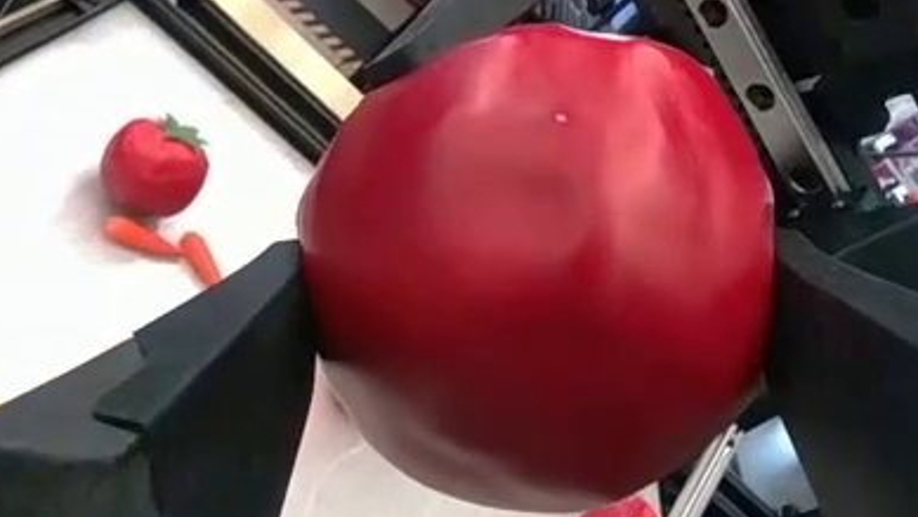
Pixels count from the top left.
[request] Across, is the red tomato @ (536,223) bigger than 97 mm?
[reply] Nope
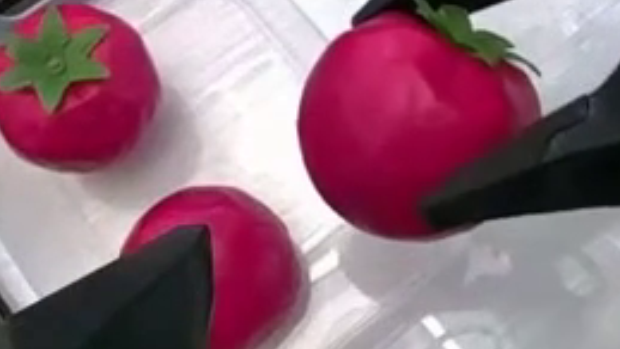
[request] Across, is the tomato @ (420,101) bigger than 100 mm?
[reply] Nope
